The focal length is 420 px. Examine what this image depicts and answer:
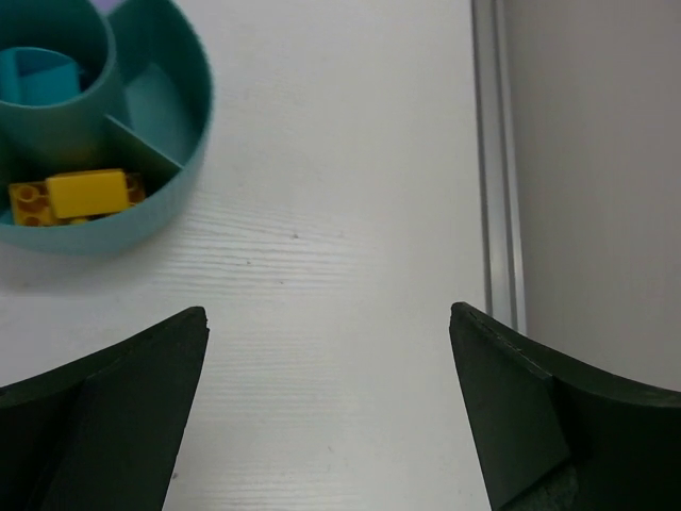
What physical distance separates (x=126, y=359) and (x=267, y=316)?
0.21m

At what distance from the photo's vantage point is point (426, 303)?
0.35 m

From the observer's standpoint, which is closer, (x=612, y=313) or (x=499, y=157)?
(x=612, y=313)

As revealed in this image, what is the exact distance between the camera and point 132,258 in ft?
0.90

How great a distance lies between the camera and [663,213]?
327mm

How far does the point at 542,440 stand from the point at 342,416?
0.805 feet

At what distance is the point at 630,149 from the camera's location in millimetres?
355

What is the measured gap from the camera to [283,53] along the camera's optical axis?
345mm

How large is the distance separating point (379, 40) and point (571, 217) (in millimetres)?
246

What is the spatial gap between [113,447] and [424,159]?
1.124ft

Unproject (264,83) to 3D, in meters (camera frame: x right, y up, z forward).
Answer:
(-0.062, 0.139, 0.334)

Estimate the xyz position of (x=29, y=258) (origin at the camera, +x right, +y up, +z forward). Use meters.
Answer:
(-0.191, 0.000, 0.253)

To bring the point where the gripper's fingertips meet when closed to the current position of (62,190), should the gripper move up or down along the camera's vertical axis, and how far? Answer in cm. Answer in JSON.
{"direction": "up", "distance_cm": 5.1}

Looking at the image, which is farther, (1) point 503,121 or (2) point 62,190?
(1) point 503,121

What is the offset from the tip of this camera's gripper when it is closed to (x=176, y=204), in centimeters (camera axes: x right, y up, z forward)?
(-9.0, 5.0, 9.1)

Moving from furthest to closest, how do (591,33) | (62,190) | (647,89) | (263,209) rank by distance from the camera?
(591,33)
(647,89)
(263,209)
(62,190)

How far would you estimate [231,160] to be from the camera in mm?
312

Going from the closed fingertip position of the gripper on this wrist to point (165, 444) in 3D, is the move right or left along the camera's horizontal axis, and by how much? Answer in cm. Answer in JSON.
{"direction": "left", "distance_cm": 4.3}

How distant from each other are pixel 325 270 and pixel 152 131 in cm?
15.3

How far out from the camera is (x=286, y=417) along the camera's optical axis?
0.966ft

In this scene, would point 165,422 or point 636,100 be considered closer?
point 165,422

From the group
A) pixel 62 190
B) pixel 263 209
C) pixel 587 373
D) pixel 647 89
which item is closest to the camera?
pixel 587 373

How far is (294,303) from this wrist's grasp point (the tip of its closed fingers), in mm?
165

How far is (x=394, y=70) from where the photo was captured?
0.39 meters

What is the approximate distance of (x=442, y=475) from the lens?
33.1 centimetres

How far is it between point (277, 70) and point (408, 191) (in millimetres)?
147

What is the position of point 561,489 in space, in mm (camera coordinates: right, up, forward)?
(40, -42, 75)
